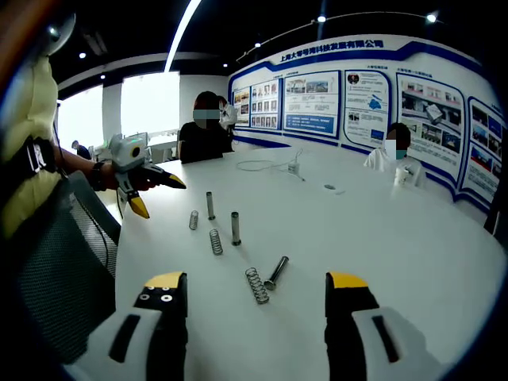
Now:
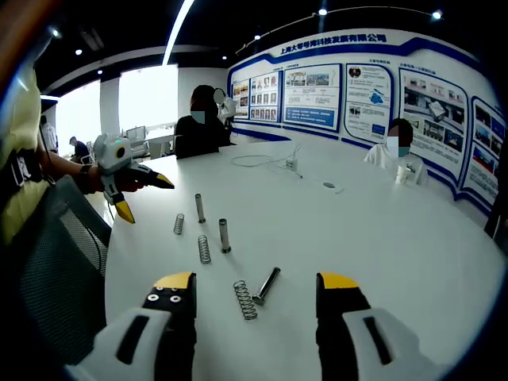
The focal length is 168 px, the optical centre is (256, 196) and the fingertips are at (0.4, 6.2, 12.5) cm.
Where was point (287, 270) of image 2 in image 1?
[294, 261]
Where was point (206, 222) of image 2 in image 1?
[216, 219]
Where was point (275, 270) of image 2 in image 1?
[283, 258]
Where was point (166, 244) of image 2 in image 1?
[179, 238]
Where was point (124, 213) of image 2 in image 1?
[139, 209]
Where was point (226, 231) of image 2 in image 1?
[237, 224]
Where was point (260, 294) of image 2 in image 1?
[271, 278]
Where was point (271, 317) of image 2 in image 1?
[281, 302]
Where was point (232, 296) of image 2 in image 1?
[245, 282]
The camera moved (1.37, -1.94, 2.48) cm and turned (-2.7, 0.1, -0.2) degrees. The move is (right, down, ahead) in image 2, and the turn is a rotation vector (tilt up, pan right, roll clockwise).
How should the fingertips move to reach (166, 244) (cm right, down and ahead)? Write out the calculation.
Match in image 1: (179, 238)
Lens distortion: too large to triangulate
Estimated depth ≈ 25.1 cm
Right of the camera ≈ -15.6 cm
Down from the camera ≈ 8.2 cm
From the fingertips = (right, down, depth) − fingertips = (-15.6, 8.2, 25.1) − (0.4, 6.2, 12.5) = (-16.0, 2.0, 12.6) cm
Between the fingers? no
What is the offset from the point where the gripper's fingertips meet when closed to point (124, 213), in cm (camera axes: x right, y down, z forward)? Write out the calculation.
Match in image 1: (139, 209)
Lens distortion: too large to triangulate
Estimated depth ≈ 21.0 cm
Right of the camera ≈ -21.7 cm
Down from the camera ≈ 2.9 cm
From the fingertips = (right, down, depth) − fingertips = (-21.7, 2.9, 21.0) − (0.4, 6.2, 12.5) = (-22.1, -3.3, 8.5) cm
Between the fingers? no
